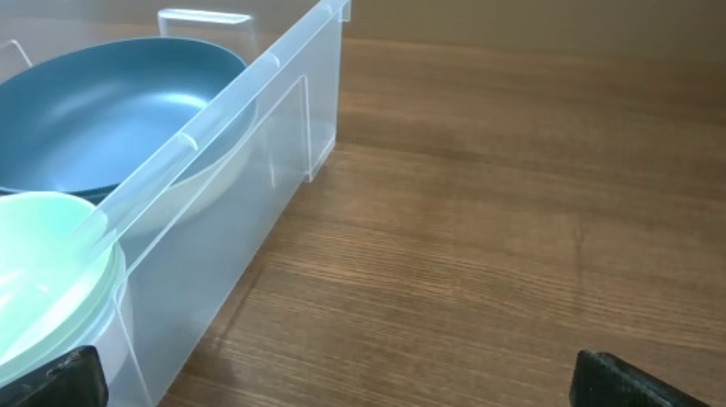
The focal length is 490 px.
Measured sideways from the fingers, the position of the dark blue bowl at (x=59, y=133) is 9.4 inches left.
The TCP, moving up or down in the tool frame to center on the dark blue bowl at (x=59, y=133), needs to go 1.9 inches down.
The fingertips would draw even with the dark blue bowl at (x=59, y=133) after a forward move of 12.0 inches.
